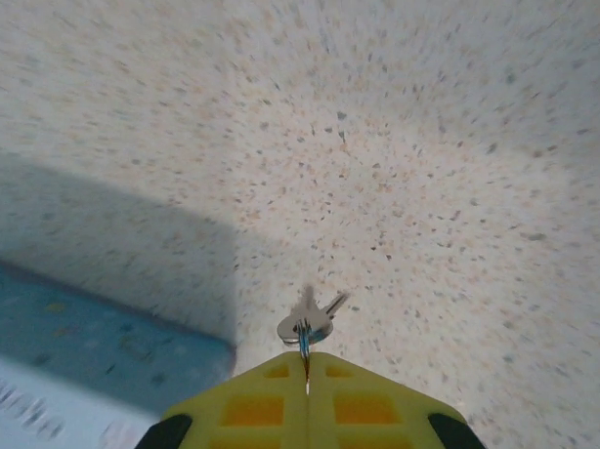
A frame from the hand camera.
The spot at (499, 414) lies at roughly 7.4 inches from the camera.
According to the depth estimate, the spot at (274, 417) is 2.8 inches from the camera.
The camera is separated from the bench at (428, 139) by 7.1 inches.
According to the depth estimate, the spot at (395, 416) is 2.5 inches from the camera.
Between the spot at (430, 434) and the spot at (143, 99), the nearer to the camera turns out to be the spot at (430, 434).
